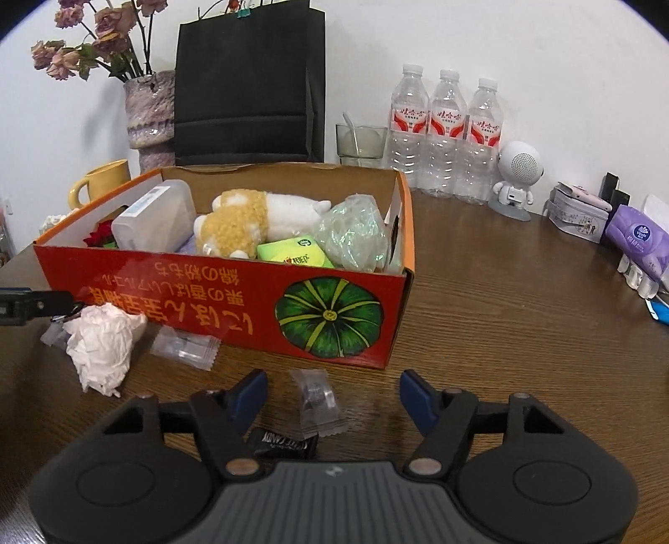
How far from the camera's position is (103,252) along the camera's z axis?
167 millimetres

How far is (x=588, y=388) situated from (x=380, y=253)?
20.1cm

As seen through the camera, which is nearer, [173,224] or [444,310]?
[444,310]

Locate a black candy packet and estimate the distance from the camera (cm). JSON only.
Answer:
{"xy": [280, 443], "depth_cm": 14.0}

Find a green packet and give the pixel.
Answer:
[295, 255]

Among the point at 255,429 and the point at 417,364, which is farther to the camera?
the point at 417,364

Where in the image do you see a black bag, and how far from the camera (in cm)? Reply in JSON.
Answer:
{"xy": [251, 83], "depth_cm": 38.1}

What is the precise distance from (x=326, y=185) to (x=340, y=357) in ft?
0.763

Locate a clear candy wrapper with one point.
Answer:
(318,401)

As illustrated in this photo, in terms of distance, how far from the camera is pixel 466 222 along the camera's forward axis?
41.1 centimetres

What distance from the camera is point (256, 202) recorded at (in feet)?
0.903

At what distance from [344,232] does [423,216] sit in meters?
0.218

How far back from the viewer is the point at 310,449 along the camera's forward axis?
0.138 meters

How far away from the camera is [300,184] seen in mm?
351

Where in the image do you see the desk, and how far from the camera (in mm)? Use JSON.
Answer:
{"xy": [501, 316], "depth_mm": 239}

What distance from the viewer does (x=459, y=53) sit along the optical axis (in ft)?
1.219

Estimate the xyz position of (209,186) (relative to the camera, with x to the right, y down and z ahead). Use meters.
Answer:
(-0.167, -0.152, 0.369)

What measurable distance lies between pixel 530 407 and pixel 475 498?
0.047 metres

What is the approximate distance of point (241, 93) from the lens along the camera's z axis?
0.393 m

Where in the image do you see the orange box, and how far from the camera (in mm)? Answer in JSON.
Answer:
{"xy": [234, 306], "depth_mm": 176}

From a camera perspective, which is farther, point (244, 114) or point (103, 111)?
point (103, 111)

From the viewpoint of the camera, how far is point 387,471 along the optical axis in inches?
2.15

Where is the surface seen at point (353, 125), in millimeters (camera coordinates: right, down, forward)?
(33, -317, 496)
